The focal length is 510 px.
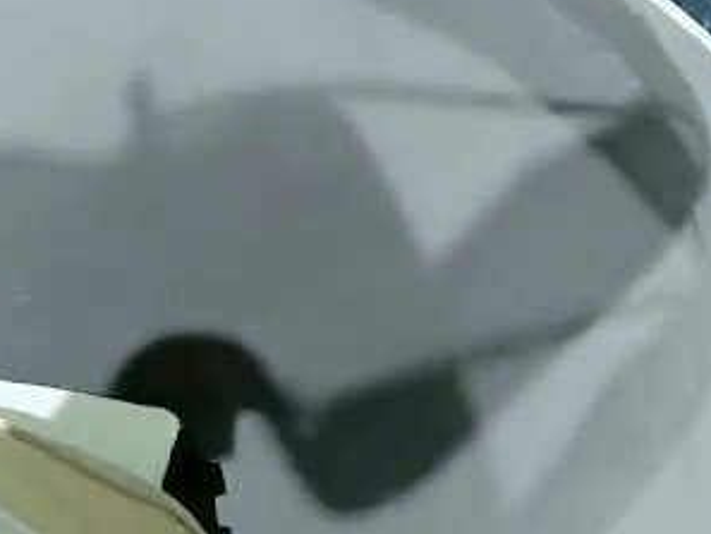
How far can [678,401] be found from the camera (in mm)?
343

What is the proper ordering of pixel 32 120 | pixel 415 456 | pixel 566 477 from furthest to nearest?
pixel 566 477, pixel 415 456, pixel 32 120

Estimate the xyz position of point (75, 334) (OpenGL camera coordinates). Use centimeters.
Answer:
(-11.1, -2.3, -18.0)

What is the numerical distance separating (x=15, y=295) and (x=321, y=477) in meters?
0.156

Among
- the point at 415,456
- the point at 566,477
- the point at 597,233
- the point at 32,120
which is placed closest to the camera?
the point at 32,120

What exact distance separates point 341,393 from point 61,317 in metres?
0.126

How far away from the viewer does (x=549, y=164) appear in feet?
0.971

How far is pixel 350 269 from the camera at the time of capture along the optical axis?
23.2 cm

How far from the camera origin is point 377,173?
24.4 centimetres

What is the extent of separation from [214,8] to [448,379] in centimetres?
21.7

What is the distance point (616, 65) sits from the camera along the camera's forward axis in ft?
1.159

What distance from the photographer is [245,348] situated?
207mm

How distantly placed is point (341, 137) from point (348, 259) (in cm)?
5.9

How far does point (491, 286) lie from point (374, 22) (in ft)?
0.508

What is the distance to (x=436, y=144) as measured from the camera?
0.857ft

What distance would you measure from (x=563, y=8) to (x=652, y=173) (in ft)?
0.463

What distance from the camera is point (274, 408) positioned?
209 millimetres

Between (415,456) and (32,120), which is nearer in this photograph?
(32,120)

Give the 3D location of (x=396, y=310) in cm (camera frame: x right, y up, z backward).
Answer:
(1.9, -2.0, -23.9)

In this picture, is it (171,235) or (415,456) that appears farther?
(415,456)

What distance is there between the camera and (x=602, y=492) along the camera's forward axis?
0.965 ft

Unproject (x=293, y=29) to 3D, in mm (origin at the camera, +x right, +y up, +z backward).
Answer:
(-26, 122, -237)

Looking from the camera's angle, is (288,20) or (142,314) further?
(288,20)
